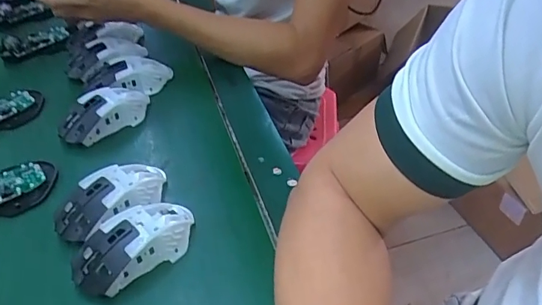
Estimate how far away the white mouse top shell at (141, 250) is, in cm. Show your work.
Edge pixels: (73, 280), (193, 214)
Real size: about 12.8 cm
Size in pixels = sqrt((193 - 73)^2 + (280 - 214)^2) = 137 px
Focal length: about 480 px
Distance from the camera = focal length * real size / size in pixels = 480 * 12.8 / 137 = 44.8 cm
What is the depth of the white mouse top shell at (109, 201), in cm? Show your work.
Edge pixels: (54, 228), (164, 171)
Real size: about 12.6 cm
Size in pixels = sqrt((164 - 54)^2 + (228 - 171)^2) = 124 px
Distance from the camera = focal length * real size / size in pixels = 480 * 12.6 / 124 = 48.8 cm
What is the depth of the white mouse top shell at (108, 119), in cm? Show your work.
Edge pixels: (59, 135), (148, 95)
Real size: about 12.4 cm
Size in pixels = sqrt((148 - 59)^2 + (135 - 95)^2) = 98 px
Distance from the camera = focal length * real size / size in pixels = 480 * 12.4 / 98 = 60.7 cm
